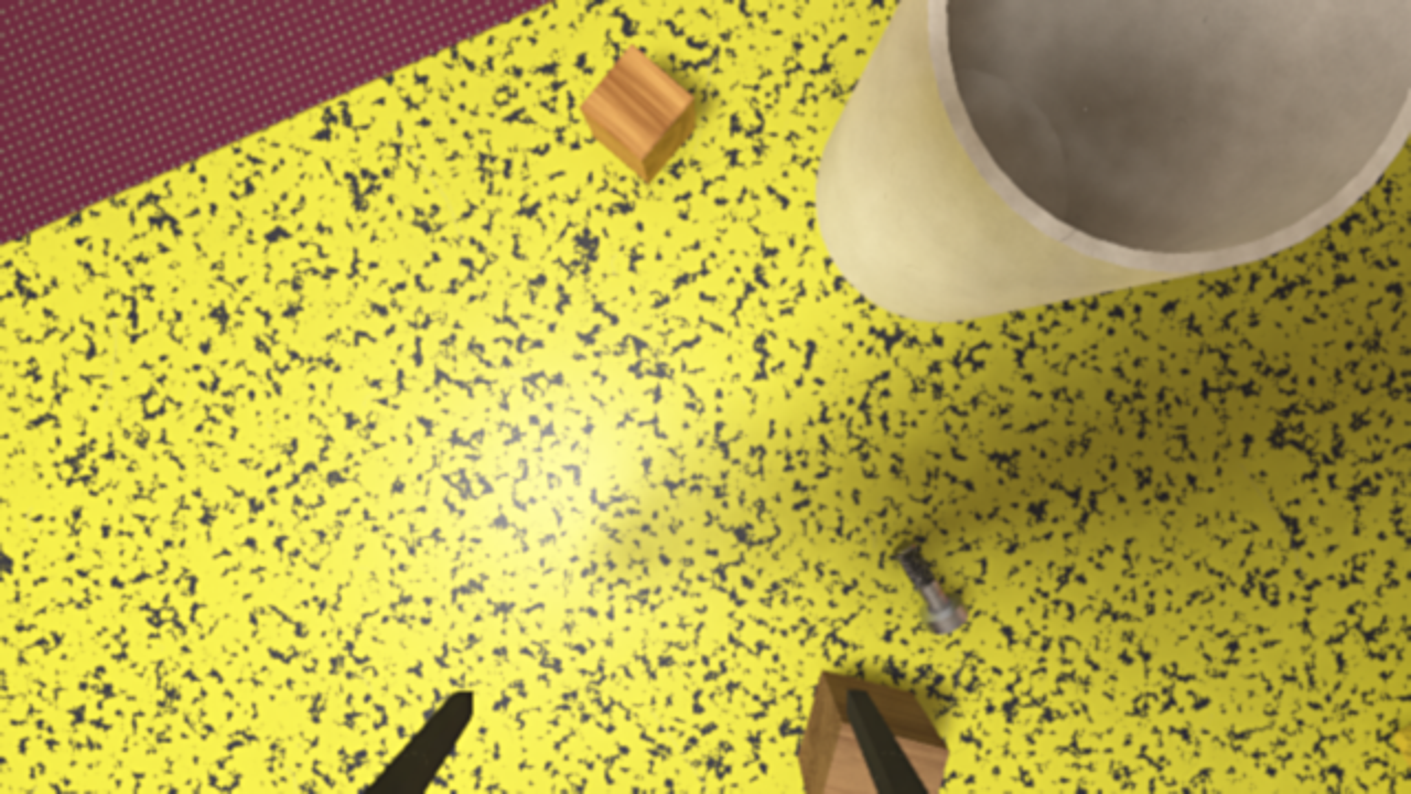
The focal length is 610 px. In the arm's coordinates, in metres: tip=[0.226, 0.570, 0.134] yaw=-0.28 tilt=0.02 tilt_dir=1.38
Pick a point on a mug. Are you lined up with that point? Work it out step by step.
Mug: pixel (1103, 144)
Spot straight below the gripper: (676, 589)
Gap right in the image ≈ 0.125 m
Gap up in the image ≈ 0.139 m
Image right, in the arm's axes = (cos(yaw), sin(yaw)) = (cos(-0.28), sin(-0.28)) = (0.961, -0.276)
Image up, in the arm's axes = (-sin(yaw), cos(yaw)) = (0.276, 0.961)
Move = gap right × image right + gap up × image up = 0.125 × (0.961, -0.276) + 0.139 × (0.276, 0.961) = (0.158, 0.099) m
Goal = tip + move = (0.226, 0.570) + (0.158, 0.099) = (0.384, 0.669) m
Distance to move = √(0.158² + 0.099²) = 0.186 m
Lined up (within 0.02 m)? 0.186 ≥ 0.02, so no
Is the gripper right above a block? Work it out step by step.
Block: pixel (838, 750)
Spot straight below the gripper: (676, 589)
Gap right in the image ≈ 0.049 m
Gap up in the image ≈ -0.035 m
Image right, in the arm's axes = (cos(yaw), sin(yaw)) = (cos(-0.28), sin(-0.28)) = (0.961, -0.276)
Image up, in the arm's axes = (-sin(yaw), cos(yaw)) = (0.276, 0.961)
Move = gap right × image right + gap up × image up = 0.049 × (0.961, -0.276) + (-0.035) × (0.276, 0.961) = (0.037, -0.047) m
Goal = tip + move = (0.226, 0.570) + (0.037, -0.047) = (0.263, 0.523) m
Distance to move = √(0.037² + (-0.047)²) = 0.060 m
Lined up (within 0.02 m)? 0.060 ≥ 0.02, so no
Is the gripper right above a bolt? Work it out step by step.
Bolt: pixel (938, 603)
Spot straight below the gripper: (676, 589)
Gap right in the image ≈ 0.084 m
Gap up in the image ≈ 0.000 m
Image right, in the arm's axes = (cos(yaw), sin(yaw)) = (cos(-0.28), sin(-0.28)) = (0.961, -0.276)
Image up, in the arm's axes = (-sin(yaw), cos(yaw)) = (0.276, 0.961)
Move = gap right × image right + gap up × image up = 0.084 × (0.961, -0.276) + 0.000 × (0.276, 0.961) = (0.081, -0.023) m
Goal = tip + move = (0.226, 0.570) + (0.081, -0.023) = (0.307, 0.547) m
Distance to move = √(0.081² + (-0.023)²) = 0.084 m
Lined up (within 0.02 m)? 0.084 ≥ 0.02, so no
